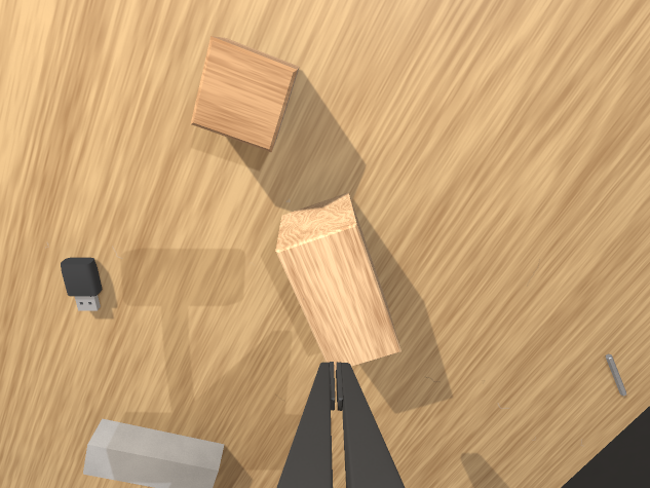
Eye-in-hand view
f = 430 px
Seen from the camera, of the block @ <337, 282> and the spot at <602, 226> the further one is the spot at <602, 226>.
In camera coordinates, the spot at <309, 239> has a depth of 8 inches.
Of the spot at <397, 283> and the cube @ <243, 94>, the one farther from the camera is the spot at <397, 283>.
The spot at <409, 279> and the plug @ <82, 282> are 8 inches apart.
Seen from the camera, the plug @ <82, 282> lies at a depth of 10 inches.
